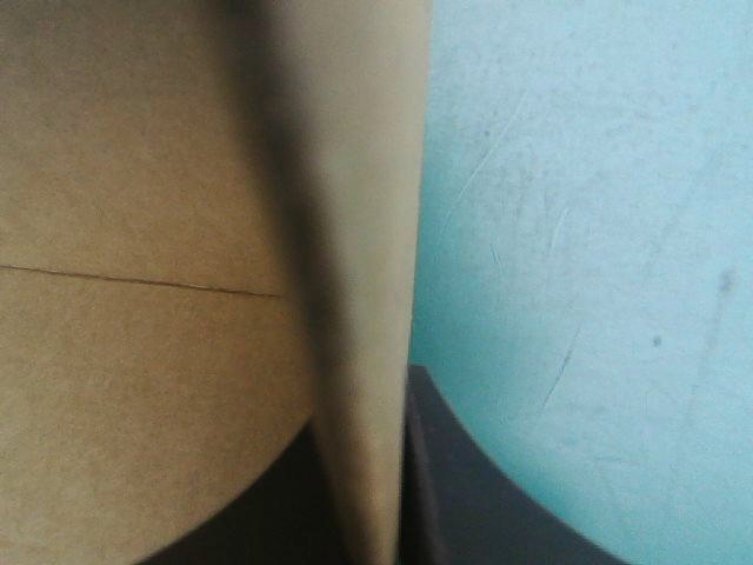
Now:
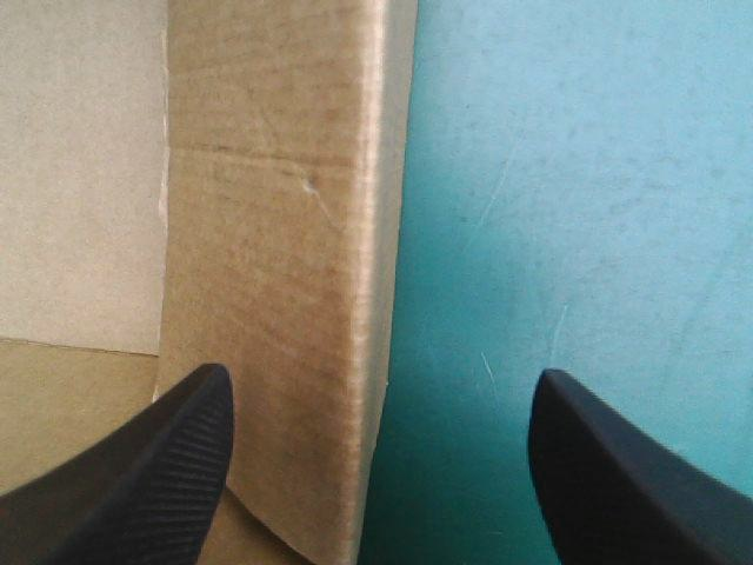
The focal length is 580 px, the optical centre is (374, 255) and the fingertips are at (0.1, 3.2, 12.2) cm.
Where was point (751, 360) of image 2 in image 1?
[718, 263]
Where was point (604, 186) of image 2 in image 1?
[601, 114]
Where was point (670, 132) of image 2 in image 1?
[656, 75]
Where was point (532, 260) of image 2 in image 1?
[540, 170]
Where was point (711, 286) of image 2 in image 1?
[687, 199]
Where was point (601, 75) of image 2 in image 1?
[604, 30]
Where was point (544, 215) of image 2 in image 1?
[552, 134]
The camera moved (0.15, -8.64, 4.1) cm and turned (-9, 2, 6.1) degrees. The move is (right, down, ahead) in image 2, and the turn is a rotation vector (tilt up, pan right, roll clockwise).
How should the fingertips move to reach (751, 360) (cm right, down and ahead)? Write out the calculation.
In image 1: (718, 263)
Lens distortion: small
Without the rotation = (718, 263) rotated by (9, -2, -6.1) degrees = (690, 137)
Disparity in y = 137 − 360 = -223 px
Pixels from centre = 137 − 255 = -118 px
Depth = (focal length × move down − pixels from centre × move ahead) / disparity = (580 × (-8.64) − (-118) × 4.1) / (-223) = (-5011.2 − (-483.8)) / (-223) = -4527.4 / (-223) = 20.3 cm
Right of the camera ≈ 13.0 cm
Down from the camera ≈ 3.7 cm
Offset = (right, down, depth) − fingertips = (13.0, 3.7, 20.3) − (0.1, 3.2, 12.2) = (12.9, 0.5, 8.1) cm
Would closing now pinch that exact spot? no
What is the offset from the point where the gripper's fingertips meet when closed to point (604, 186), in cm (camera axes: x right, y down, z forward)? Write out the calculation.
In image 1: (601, 114)
Lens distortion: small
Without the rotation = (601, 114) rotated by (9, -2, -6.1) degrees = (568, -8)
Disparity in y = -8 − 186 = -194 px
Pixels from centre = -8 − 255 = -263 px
Depth = (focal length × move down − pixels from centre × move ahead) / disparity = (580 × (-8.64) − (-263) × 4.1) / (-194) = (-5011.2 − (-1078.3)) / (-194) = -3932.9 / (-194) = 20.3 cm
Right of the camera = (x − centre x) × depth / focal length = (604 − 374) × 20.3 / 580 = 8.1 cm
Down from the camera = (y − centre y) × depth / focal length = (186 − 255) × 20.3 / 580 = -2.4 cm
Offset = (right, down, depth) − fingertips = (8.1, -2.4, 20.3) − (0.1, 3.2, 12.2) = (8.0, -5.6, 8.1) cm
Would closing now pinch that exact spot? no
